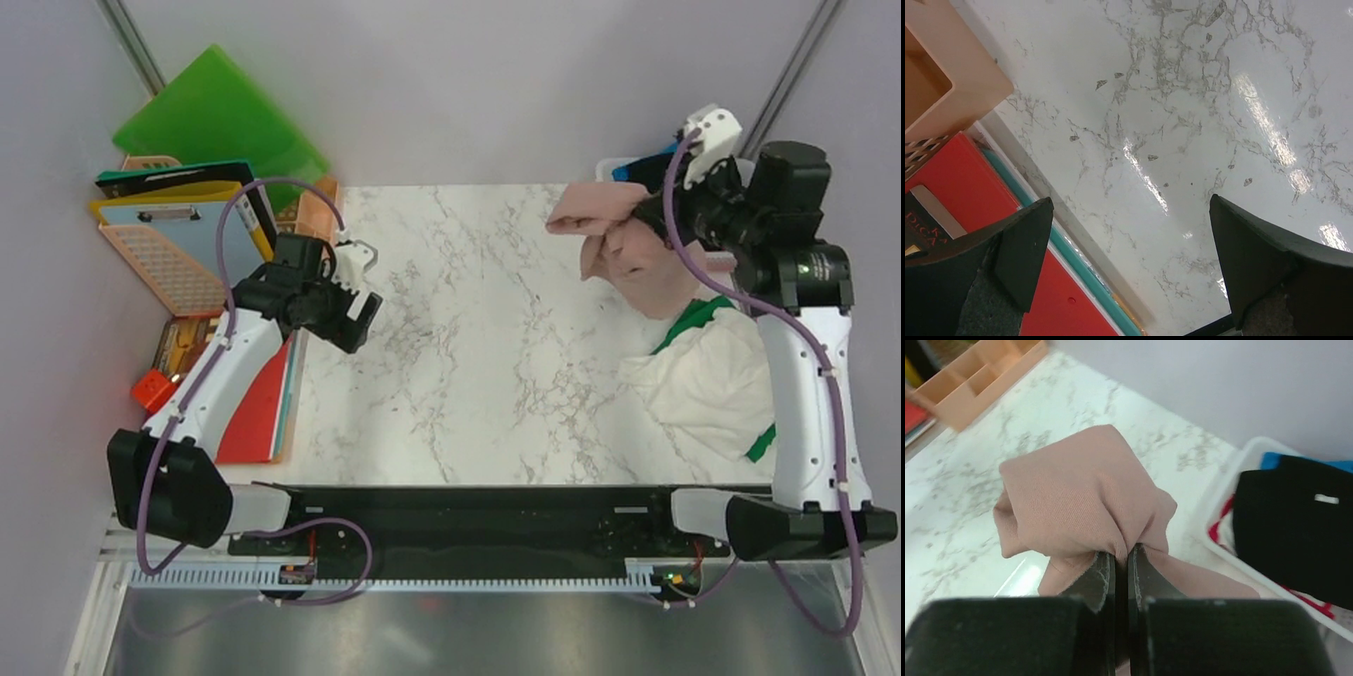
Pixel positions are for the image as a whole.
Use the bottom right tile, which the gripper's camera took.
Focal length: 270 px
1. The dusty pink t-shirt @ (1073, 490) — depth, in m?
0.127 m.
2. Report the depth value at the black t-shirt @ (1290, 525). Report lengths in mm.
479 mm.
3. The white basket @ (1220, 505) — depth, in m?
0.492 m.
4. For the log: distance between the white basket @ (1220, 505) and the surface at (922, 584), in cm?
56.3 cm.
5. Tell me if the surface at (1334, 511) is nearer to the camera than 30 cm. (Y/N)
N.
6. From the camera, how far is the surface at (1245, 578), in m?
0.529 m.
